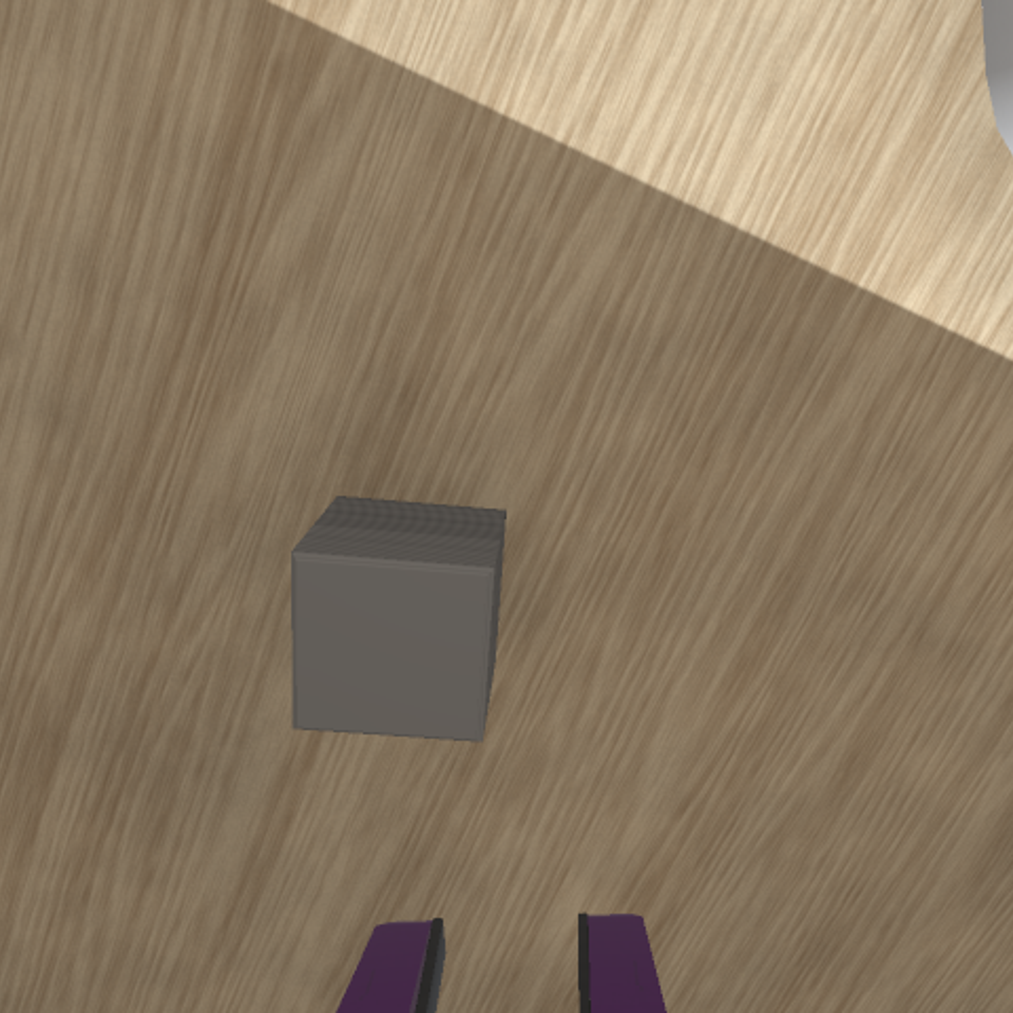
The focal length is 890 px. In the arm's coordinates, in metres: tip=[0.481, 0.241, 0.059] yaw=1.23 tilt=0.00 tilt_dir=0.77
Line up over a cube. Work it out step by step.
Cube: pixel (395, 619)
Going straight down, the gripper lands at: (537, 591)
Offset right in the picture ≈ -0.025 m
Offset up in the picture ≈ 0.010 m, ignoring height (the point only appears below the landing spot because of the viewpoint)
Picture right, in the arm's axes = (cos(yaw), sin(yaw)) = (cos(1.23), sin(1.23)) = (0.334, 0.942)
Picture up, in the arm's axes = (-sin(yaw), cos(yaw)) = (-0.942, 0.334)
Move = offset right × picture right + offset up × picture up = -0.025 × (0.334, 0.942) + 0.010 × (-0.942, 0.334) = (-0.018, -0.020) m
Target = tip + move = (0.481, 0.241) + (-0.018, -0.020) = (0.463, 0.221) m
Length of the move = √((-0.018)² + (-0.020)²) = 0.027 m
Lined up before moving (within 0.02 m)? 0.027 ≥ 0.02, so no
